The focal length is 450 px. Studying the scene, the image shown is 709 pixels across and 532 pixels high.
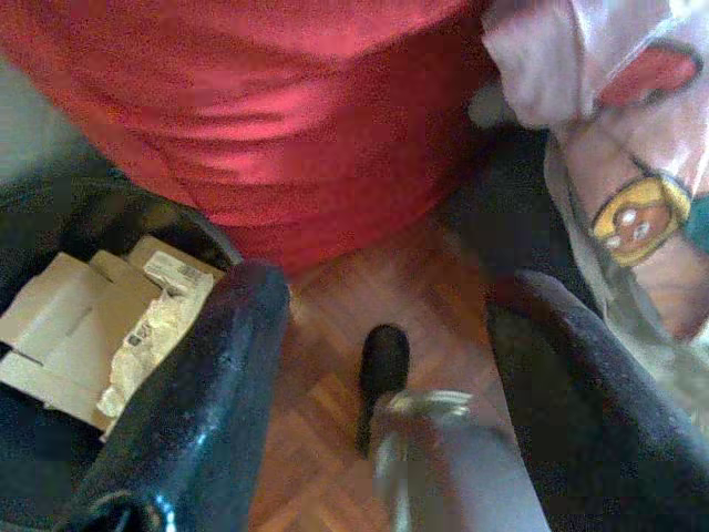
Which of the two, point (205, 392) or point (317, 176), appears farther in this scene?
point (317, 176)

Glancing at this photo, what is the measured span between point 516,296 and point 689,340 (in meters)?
0.374

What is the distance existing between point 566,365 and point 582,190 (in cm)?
34.0

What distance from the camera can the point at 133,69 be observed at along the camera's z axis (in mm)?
224

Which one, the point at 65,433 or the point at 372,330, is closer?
the point at 65,433

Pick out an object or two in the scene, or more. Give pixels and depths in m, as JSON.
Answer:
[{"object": "wooden floor", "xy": [331, 443], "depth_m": 0.651}]

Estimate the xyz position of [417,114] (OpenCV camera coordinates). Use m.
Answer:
(0.059, -0.148, 0.444)

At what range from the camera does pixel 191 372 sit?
0.203 feet

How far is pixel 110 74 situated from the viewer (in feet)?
0.749

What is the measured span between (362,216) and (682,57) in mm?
352

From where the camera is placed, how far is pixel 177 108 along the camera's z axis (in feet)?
0.823

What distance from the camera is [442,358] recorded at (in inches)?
26.89

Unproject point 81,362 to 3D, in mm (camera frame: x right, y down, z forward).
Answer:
(-302, 108, 490)

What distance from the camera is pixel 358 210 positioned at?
53.6 centimetres

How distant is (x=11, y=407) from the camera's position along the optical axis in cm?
46.7

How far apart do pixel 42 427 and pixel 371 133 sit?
0.466m

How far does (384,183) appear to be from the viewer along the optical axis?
1.700 ft

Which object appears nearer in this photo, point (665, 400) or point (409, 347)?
point (665, 400)
